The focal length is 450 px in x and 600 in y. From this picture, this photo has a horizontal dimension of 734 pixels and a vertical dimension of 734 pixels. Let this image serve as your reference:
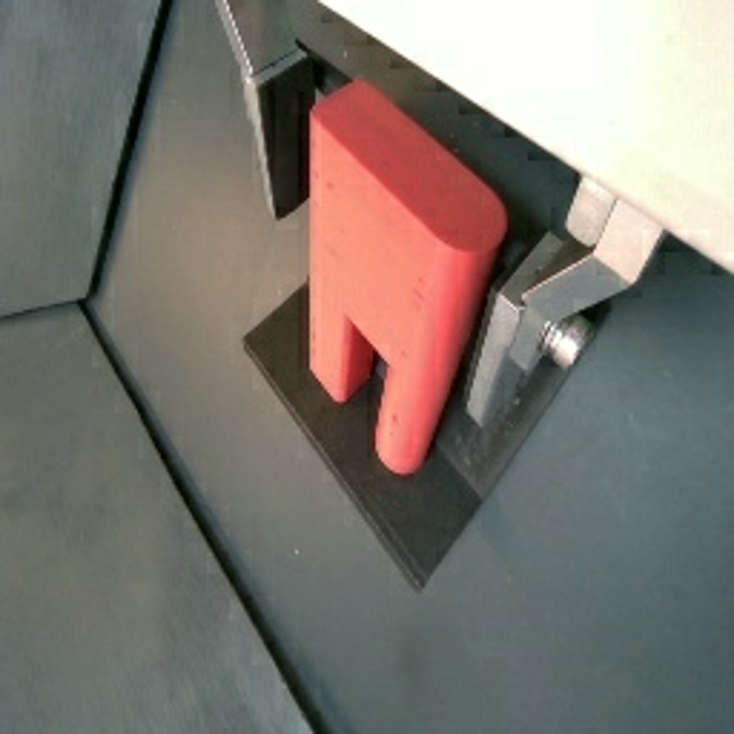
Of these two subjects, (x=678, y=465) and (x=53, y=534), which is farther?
(x=53, y=534)

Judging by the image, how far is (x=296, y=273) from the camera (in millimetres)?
245

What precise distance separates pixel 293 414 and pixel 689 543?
0.160 metres

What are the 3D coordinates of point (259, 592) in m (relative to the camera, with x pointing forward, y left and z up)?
(0.281, 0.062, -0.106)

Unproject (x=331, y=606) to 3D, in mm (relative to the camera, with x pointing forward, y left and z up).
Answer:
(251, 15, -101)

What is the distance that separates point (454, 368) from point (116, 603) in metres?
0.250

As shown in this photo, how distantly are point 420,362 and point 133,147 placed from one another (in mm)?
273

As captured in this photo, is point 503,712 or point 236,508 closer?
point 503,712

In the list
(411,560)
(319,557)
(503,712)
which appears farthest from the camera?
(319,557)

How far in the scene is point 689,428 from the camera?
15.7cm

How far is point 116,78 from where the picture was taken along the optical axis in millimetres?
291

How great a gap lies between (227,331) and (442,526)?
6.36 inches

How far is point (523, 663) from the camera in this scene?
19.5 centimetres

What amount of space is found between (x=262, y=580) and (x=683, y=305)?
243mm

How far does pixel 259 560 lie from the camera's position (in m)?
0.279

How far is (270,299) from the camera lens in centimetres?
25.7

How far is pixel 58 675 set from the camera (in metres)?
0.264

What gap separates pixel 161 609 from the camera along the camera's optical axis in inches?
10.87

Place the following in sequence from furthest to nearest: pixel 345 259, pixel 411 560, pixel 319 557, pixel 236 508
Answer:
pixel 236 508
pixel 319 557
pixel 411 560
pixel 345 259

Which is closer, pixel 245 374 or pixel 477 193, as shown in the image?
pixel 477 193

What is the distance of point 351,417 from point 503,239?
107 millimetres

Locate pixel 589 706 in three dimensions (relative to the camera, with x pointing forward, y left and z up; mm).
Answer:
(182, -95, -105)

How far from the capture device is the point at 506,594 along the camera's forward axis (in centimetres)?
19.7
